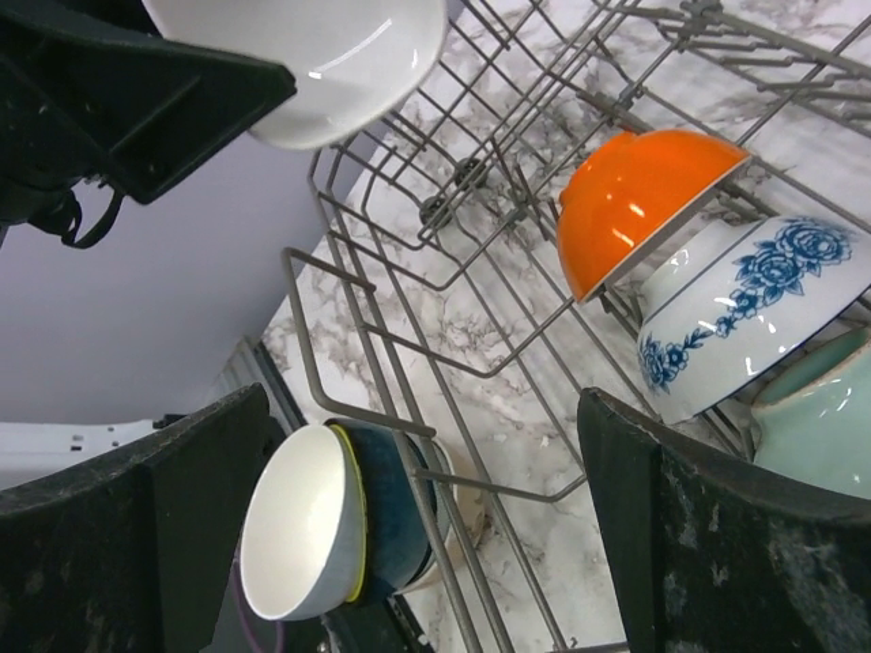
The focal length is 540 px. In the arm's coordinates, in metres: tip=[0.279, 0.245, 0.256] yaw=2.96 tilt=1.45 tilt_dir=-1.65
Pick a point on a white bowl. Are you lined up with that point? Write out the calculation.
White bowl: pixel (745, 291)
Where the gripper would land if lowered straight down: (704, 524)
Offset right in the picture ≈ 0.074 m
Offset up in the picture ≈ 0.055 m
Picture right, in the arm's axes = (cos(yaw), sin(yaw)) = (cos(2.96), sin(2.96)) = (-0.984, 0.181)
Picture up, in the arm's axes = (-sin(yaw), cos(yaw)) = (-0.181, -0.984)
Move = offset right · picture right + offset up · picture up = 0.074 · (-0.984, 0.181) + 0.055 · (-0.181, -0.984) = (-0.083, -0.041) m
New position = tip + move = (0.279, 0.245) + (-0.083, -0.041) = (0.196, 0.204) m
Distance to move = √((-0.083)² + (-0.041)²) = 0.093 m
Lined up (within 0.02 m)? 0.093 ≥ 0.02, so no
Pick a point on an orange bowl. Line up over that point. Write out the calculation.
Orange bowl: pixel (640, 187)
Where the gripper would land if lowered straight down: (704, 524)
Offset right in the picture ≈ 0.047 m (measured parallel to the ground, though from here the point appears left of the landing spot)
Offset up in the picture ≈ 0.133 m
Picture right, in the arm's axes = (cos(yaw), sin(yaw)) = (cos(2.96), sin(2.96)) = (-0.984, 0.181)
Picture up, in the arm's axes = (-sin(yaw), cos(yaw)) = (-0.181, -0.984)
Move = offset right · picture right + offset up · picture up = 0.047 · (-0.984, 0.181) + 0.133 · (-0.181, -0.984) = (-0.070, -0.122) m
New position = tip + move = (0.279, 0.245) + (-0.070, -0.122) = (0.209, 0.123) m
Distance to move = √((-0.070)² + (-0.122)²) = 0.141 m
Lined up before moving (within 0.02 m)? 0.141 ≥ 0.02, so no
